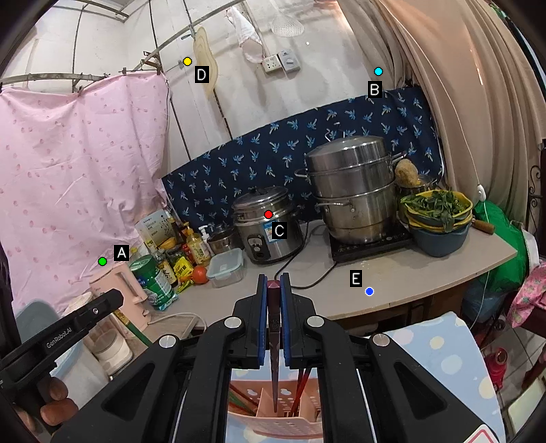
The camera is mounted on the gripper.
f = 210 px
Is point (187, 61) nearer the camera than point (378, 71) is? No
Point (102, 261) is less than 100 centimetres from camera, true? Yes
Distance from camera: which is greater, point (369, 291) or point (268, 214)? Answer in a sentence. Between point (369, 291) and point (268, 214), the greater distance from the camera belongs to point (268, 214).
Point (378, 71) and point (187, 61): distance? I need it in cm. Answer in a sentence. The segment joining point (378, 71) and point (187, 61) has a length of 105.7 centimetres.
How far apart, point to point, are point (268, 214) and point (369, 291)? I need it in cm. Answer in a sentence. A straight line from point (268, 214) to point (369, 291) would be 43.0 centimetres long.
